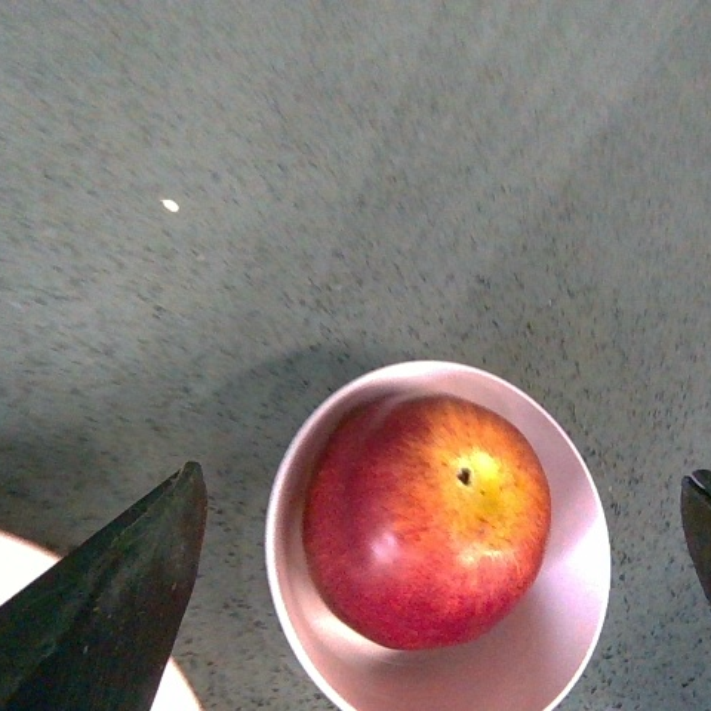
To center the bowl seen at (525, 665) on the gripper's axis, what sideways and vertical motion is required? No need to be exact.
4 centimetres right, then 11 centimetres down
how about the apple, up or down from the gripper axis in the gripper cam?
down
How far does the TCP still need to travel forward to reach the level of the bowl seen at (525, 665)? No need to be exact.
4 centimetres
